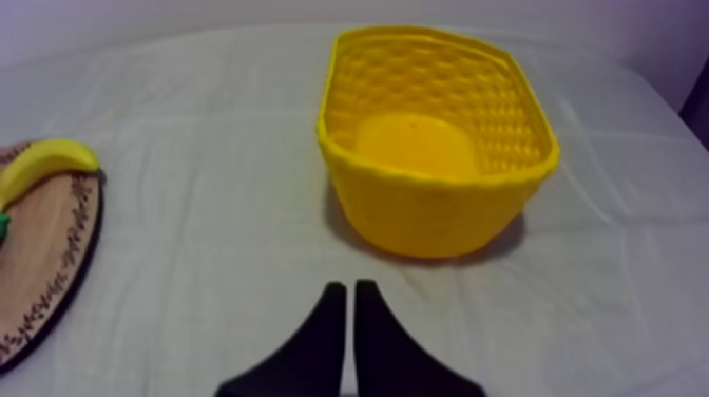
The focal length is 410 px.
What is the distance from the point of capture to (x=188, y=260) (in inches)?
12.14

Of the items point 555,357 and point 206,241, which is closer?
point 555,357

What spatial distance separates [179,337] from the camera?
0.263m

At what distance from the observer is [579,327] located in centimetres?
29.5

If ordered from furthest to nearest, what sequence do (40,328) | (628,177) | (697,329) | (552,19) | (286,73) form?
(552,19)
(286,73)
(628,177)
(697,329)
(40,328)

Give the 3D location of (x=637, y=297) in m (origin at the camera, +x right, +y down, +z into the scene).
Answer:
(0.256, 0.092, 0.319)

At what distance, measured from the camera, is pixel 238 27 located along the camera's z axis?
1.945ft

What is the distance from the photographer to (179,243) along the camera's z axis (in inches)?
12.56

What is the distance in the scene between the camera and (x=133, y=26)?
1.808 feet

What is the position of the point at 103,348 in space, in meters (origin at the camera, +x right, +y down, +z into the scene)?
(-0.195, 0.111, 0.245)

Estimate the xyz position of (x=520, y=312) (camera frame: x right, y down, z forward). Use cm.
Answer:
(12.3, 8.9, 30.3)

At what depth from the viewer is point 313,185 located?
377 mm

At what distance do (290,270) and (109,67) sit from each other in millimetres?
461

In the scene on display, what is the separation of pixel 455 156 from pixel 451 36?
0.406ft

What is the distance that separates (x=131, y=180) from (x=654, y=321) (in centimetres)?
52.3

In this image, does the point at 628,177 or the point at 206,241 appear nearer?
the point at 206,241

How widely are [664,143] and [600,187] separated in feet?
0.707

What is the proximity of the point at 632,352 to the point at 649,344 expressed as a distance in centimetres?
2.4

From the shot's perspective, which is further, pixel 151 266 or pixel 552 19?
pixel 552 19

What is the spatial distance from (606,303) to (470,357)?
14.5 cm

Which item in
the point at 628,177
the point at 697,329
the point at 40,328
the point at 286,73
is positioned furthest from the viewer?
the point at 286,73

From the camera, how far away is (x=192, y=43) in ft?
1.828

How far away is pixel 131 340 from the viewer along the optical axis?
10.02 inches
